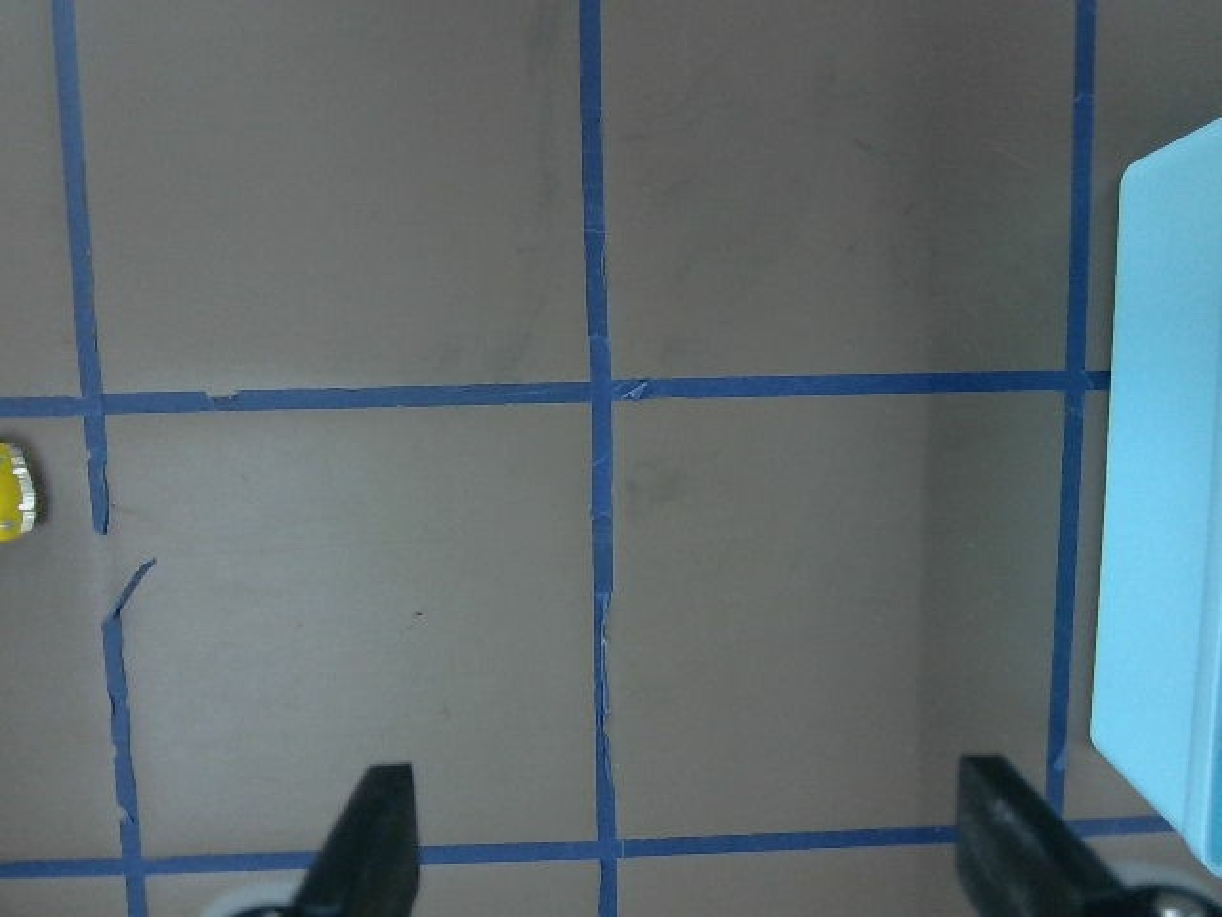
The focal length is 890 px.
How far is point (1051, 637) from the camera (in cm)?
46.1
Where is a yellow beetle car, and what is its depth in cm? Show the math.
Location: (20, 501)
Endpoints: (18, 447), (18, 537)
Size in the image = 537 - 447 = 90 px
True size: about 4.4 cm
Distance = focal length * true size / size in the image = 890 * 4.4 / 90 = 43.5 cm
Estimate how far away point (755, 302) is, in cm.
43.3
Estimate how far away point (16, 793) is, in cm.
45.3
